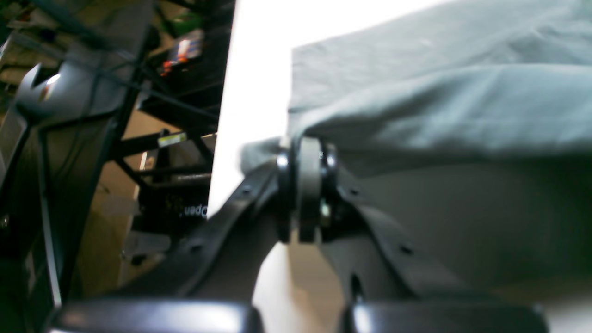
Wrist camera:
[request] Which is farther from the spot the photo was taken from, the spot at pixel (x=39, y=166) or the spot at pixel (x=148, y=113)? Reply in plain English.
[reply] It would be the spot at pixel (x=148, y=113).
[request] Which is farther from the spot the photo was taken from, the spot at pixel (x=116, y=39) or the spot at pixel (x=288, y=249)? Reply in plain English.
[reply] It would be the spot at pixel (x=116, y=39).
[request] Which is farther from the spot the photo was taken from, the spot at pixel (x=503, y=272) or the spot at pixel (x=99, y=257)? Reply in plain English.
[reply] It would be the spot at pixel (x=99, y=257).
[request] i need the depth for the spot at pixel (x=97, y=259)
Reply in plain English.
[reply] 167.9 cm or so.
